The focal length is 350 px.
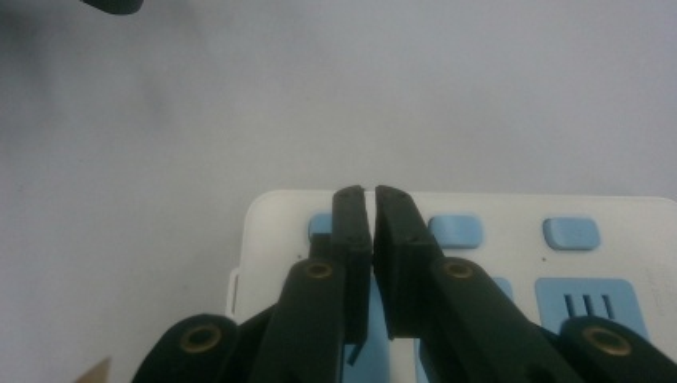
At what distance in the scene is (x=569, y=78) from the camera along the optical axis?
18.7 cm

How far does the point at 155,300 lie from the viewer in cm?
13.8

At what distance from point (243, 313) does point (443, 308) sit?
7.1cm

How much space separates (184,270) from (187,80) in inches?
3.81

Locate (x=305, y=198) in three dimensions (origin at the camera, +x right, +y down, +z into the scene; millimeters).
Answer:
(-12, 3, 126)

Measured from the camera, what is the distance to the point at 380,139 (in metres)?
0.169

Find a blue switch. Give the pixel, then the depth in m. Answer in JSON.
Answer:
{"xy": [457, 230], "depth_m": 0.120}

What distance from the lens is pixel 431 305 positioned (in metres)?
0.067

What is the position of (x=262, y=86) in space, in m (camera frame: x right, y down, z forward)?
(-0.038, -0.053, 0.178)

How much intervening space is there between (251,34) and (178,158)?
0.081 meters

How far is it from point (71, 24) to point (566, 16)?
0.917ft

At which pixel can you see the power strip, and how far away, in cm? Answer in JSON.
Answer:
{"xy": [511, 256], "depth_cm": 12.0}

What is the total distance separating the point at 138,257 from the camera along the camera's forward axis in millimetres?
143

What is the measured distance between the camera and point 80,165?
157 millimetres

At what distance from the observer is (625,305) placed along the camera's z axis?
11.5 cm

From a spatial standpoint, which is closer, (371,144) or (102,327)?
(102,327)

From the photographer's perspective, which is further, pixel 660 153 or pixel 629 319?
pixel 660 153

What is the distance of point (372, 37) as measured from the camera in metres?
0.192

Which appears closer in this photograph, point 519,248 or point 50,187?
point 519,248
